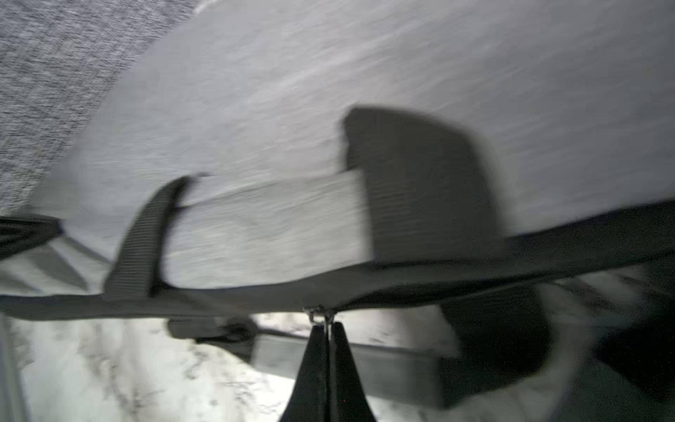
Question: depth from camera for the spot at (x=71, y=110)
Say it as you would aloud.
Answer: three hundred twenty-two millimetres

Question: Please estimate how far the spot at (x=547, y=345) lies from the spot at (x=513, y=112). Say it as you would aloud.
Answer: ninety-five millimetres

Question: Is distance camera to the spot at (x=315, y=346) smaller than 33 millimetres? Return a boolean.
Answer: false

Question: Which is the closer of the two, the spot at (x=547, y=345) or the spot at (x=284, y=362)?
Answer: the spot at (x=547, y=345)

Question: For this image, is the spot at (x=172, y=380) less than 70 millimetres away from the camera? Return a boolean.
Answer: false

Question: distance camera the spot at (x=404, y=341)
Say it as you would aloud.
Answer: one hundred twenty-four millimetres

